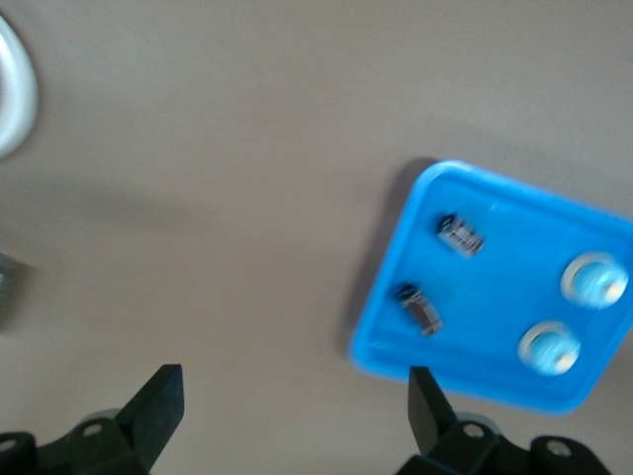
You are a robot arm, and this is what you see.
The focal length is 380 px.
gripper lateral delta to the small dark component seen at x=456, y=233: 6.2 inches to the right
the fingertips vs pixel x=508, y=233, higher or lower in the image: Lower
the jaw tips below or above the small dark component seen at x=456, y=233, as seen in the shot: Below
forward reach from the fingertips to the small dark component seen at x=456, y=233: 10.1 inches
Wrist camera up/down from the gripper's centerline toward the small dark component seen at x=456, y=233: Up
